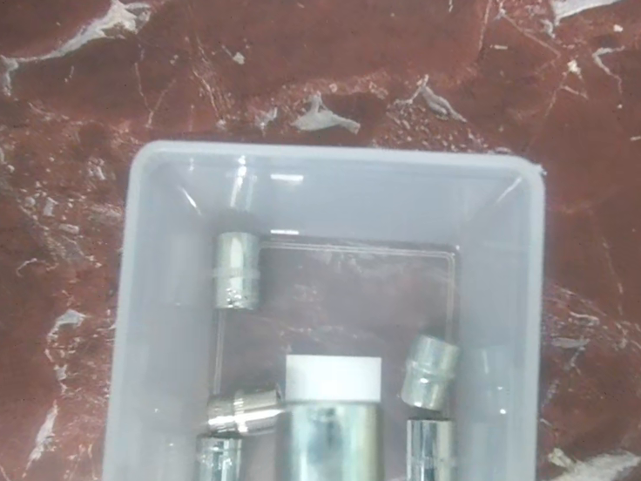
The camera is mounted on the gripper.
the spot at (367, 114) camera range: 23.8 cm
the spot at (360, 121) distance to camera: 23.8 cm
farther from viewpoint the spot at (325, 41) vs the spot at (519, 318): the spot at (325, 41)
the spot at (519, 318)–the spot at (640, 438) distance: 9.8 cm
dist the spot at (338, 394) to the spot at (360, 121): 9.9 cm
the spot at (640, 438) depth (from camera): 20.8 cm
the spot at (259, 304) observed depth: 22.4 cm
